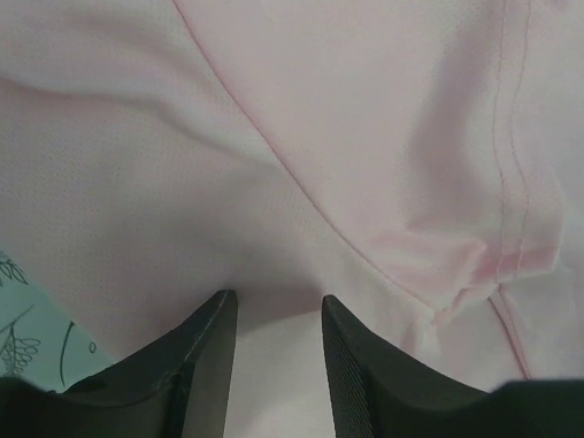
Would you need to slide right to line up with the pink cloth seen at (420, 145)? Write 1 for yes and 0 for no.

1

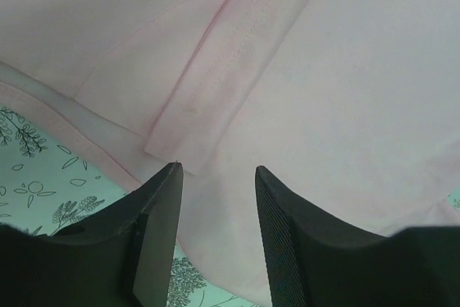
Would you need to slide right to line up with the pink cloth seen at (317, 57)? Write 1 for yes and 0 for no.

1

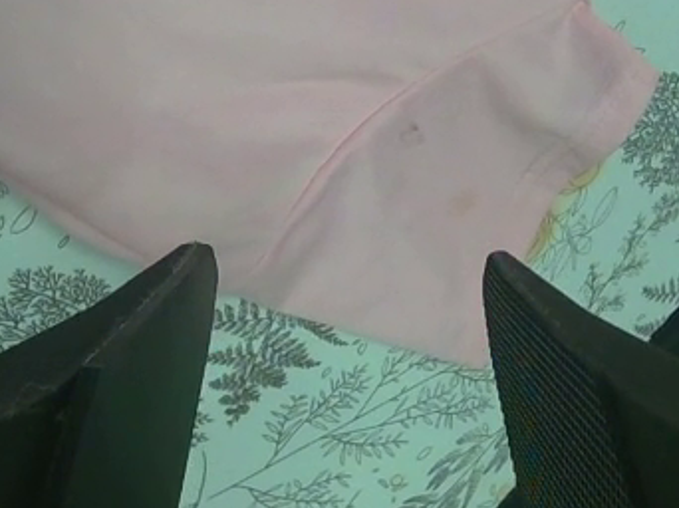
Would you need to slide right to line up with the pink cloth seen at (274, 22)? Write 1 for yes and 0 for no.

0

